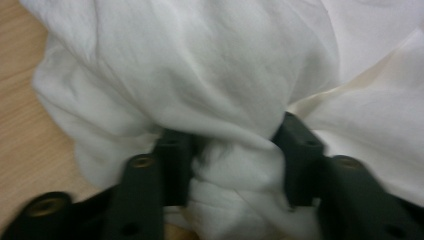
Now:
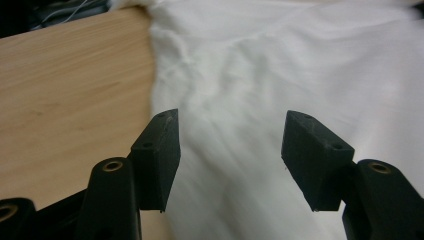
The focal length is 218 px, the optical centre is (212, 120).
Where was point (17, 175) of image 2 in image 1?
out of view
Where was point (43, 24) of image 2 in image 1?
out of view
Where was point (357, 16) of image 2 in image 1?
out of view
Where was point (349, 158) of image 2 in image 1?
on the gripper
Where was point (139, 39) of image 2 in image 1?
out of view
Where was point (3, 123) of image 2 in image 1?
out of view
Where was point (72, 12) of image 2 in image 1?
out of view
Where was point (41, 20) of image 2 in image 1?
out of view
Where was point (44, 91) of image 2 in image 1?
out of view
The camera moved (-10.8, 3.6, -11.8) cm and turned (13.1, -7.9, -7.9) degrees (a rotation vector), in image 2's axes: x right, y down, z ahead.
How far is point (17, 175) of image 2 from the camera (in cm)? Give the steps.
Match in image 1: out of view, so can't triangulate
Depth ≈ 20.0 cm
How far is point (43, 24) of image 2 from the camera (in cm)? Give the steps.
Match in image 1: out of view, so can't triangulate
Depth ≈ 157.4 cm
